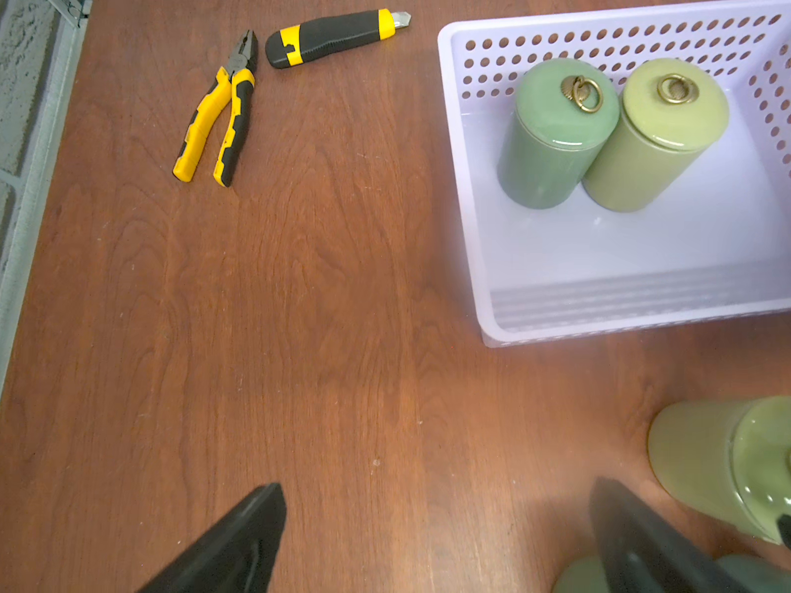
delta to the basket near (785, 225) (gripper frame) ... 33.5 cm right; 0.7 cm up; 25.7 cm forward
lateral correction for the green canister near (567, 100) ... 9.4 cm right
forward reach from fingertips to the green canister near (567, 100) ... 22.1 cm
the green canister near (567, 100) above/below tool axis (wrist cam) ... 10.3 cm up
